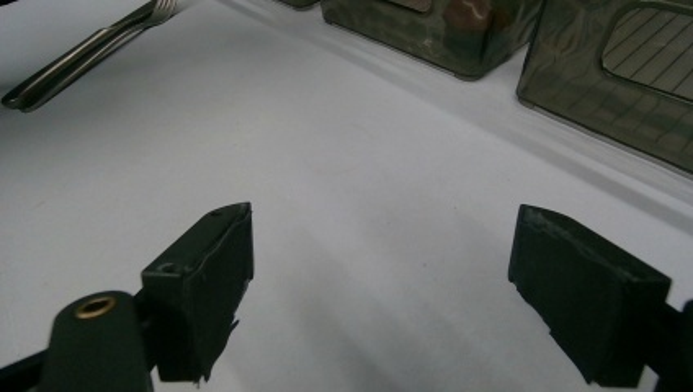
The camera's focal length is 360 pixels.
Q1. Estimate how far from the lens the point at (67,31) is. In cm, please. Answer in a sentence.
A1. The point at (67,31) lies at roughly 34.4 cm from the camera.

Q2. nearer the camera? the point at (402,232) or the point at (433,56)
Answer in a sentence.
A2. Between the point at (402,232) and the point at (433,56), the one more in the foreground is the point at (402,232).

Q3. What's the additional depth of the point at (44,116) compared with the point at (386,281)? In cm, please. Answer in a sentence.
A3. The point at (44,116) is more remote from the camera than the point at (386,281) by 10.9 cm.

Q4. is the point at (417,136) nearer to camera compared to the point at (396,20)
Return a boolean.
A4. True

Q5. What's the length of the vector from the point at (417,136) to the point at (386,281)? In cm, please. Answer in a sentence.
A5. The distance of the point at (417,136) from the point at (386,281) is about 8.6 cm.

